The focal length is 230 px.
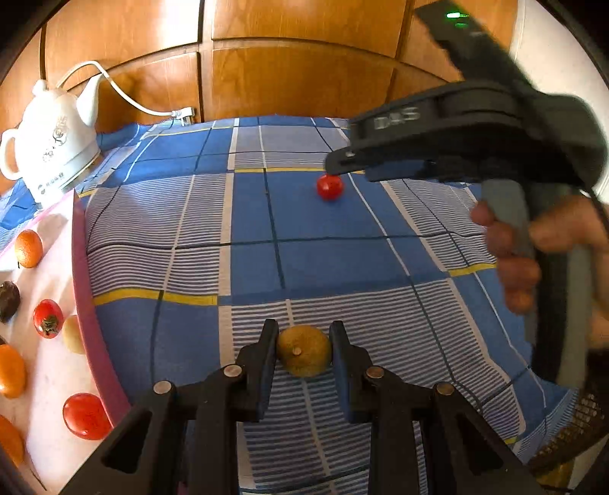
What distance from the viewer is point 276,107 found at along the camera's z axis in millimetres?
381

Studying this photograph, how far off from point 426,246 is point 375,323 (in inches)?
4.04

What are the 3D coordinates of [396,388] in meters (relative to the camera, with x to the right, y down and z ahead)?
(0.033, 0.043, 0.069)

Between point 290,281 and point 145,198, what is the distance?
0.566 ft

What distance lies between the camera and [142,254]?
0.14 metres

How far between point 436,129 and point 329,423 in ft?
0.45

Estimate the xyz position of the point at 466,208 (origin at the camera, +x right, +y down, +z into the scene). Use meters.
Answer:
(0.226, -0.079, 0.259)

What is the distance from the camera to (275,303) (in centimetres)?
13.9

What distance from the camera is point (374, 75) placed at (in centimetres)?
34.8

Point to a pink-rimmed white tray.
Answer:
(82, 305)

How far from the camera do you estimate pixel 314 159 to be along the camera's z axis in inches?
10.47

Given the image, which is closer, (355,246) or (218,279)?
(218,279)

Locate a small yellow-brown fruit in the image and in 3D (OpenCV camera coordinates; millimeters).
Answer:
(303, 355), at (0, 42, 103)

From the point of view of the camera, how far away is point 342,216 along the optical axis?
20.2 cm

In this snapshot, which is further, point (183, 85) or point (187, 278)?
point (183, 85)

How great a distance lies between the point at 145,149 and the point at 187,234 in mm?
218

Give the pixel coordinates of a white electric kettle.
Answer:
[53, 146]

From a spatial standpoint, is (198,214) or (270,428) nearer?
(270,428)

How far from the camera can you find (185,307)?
0.13m

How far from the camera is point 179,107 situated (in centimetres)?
32.4
